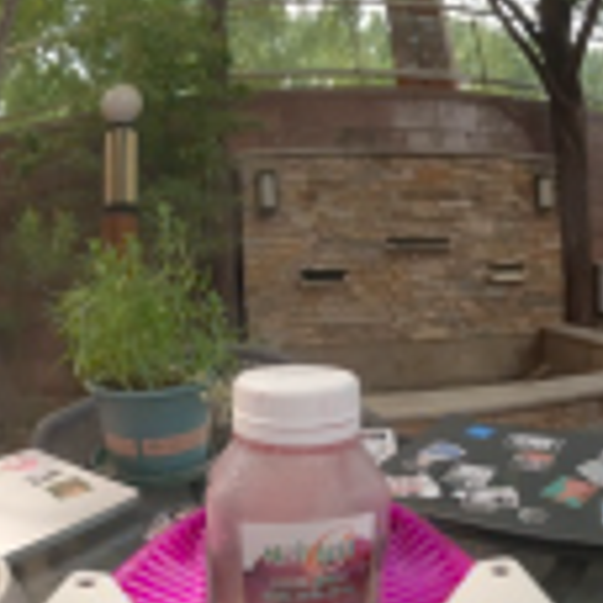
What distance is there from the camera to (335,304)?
3.102m

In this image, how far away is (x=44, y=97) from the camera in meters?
2.469

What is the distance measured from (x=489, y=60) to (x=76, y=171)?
3.128 meters

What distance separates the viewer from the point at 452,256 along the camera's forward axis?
313.9 cm

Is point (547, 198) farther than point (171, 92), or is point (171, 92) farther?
point (547, 198)

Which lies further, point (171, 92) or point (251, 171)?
point (251, 171)

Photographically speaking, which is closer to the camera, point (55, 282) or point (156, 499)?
point (156, 499)

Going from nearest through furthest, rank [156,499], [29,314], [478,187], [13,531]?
1. [13,531]
2. [156,499]
3. [29,314]
4. [478,187]

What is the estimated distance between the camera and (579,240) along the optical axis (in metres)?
3.125

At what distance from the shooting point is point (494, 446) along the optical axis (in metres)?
0.467

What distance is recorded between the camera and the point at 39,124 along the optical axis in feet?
8.171

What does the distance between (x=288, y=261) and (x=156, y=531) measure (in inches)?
107.67

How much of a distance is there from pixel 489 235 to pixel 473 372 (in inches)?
39.80

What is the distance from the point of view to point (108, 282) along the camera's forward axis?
0.469 m

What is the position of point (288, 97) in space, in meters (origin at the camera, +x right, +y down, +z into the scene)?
(-0.087, -1.414, 2.990)

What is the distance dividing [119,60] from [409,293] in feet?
8.217

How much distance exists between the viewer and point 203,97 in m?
2.616

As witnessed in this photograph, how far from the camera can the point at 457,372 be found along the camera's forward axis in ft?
10.496

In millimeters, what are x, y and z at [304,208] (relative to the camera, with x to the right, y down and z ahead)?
(18, -615, 3027)

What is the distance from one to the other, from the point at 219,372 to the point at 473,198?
304.5 cm

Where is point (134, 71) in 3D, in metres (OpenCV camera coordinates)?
(-1.041, -1.465, 2.525)

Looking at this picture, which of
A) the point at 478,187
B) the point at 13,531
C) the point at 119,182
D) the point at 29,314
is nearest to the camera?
the point at 13,531

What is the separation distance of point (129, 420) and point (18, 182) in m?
2.789
